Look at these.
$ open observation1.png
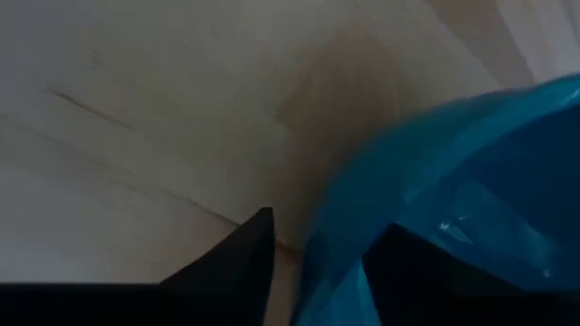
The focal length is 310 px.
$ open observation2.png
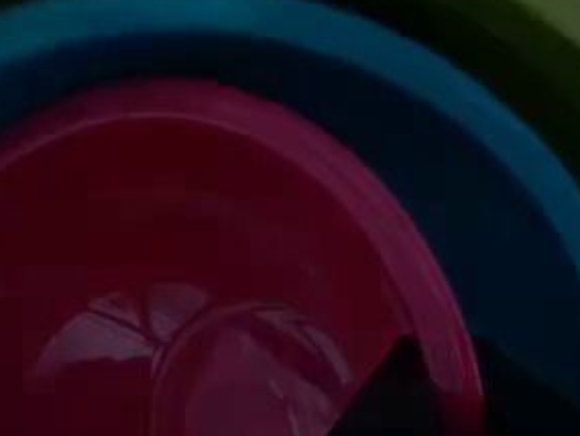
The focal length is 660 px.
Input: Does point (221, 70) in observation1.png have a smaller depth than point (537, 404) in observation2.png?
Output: no
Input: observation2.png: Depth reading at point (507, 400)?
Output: 7.5 cm
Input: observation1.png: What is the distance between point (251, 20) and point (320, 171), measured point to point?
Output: 6.4 cm
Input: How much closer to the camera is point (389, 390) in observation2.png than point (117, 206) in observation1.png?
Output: 2.9 cm
